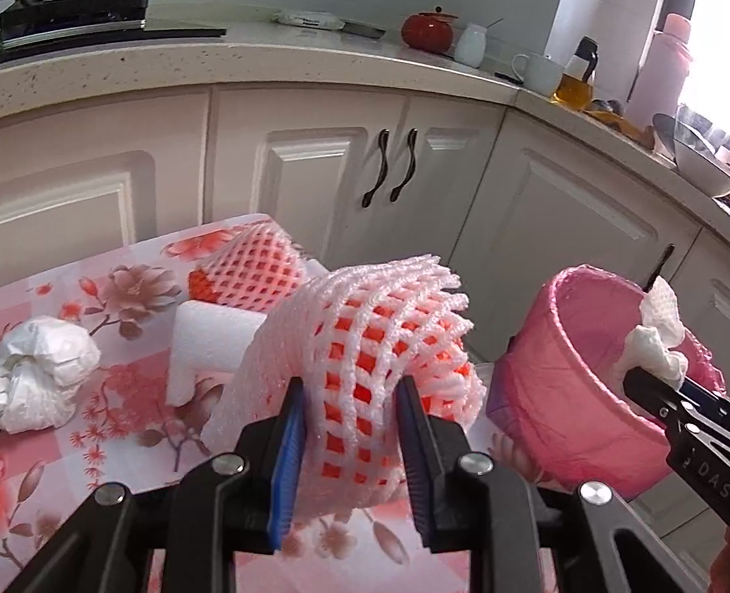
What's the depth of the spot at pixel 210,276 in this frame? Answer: 261 mm.
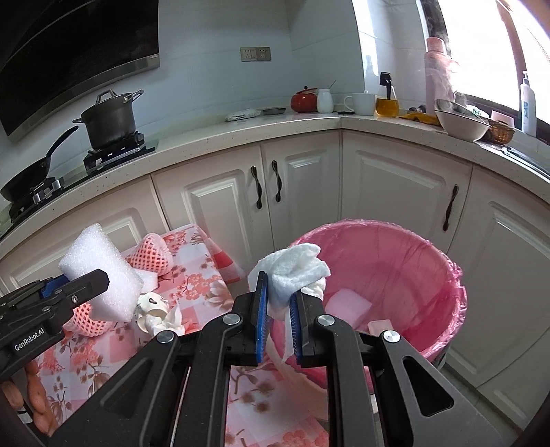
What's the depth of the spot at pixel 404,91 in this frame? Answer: 749 mm.
